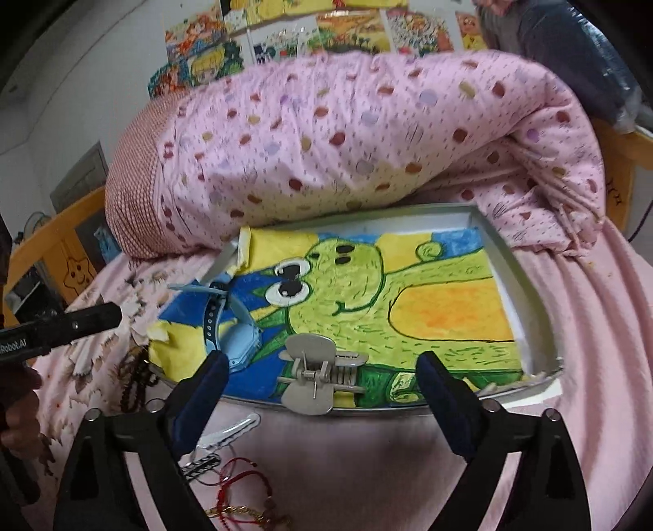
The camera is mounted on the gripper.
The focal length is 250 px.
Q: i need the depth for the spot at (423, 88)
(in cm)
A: 18.1cm
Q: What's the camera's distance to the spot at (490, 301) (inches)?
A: 7.8in
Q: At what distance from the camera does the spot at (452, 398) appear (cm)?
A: 7.4cm
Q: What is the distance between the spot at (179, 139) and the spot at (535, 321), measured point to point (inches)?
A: 20.0in
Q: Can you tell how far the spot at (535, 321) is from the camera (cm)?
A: 14.8cm
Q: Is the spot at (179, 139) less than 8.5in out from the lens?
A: no
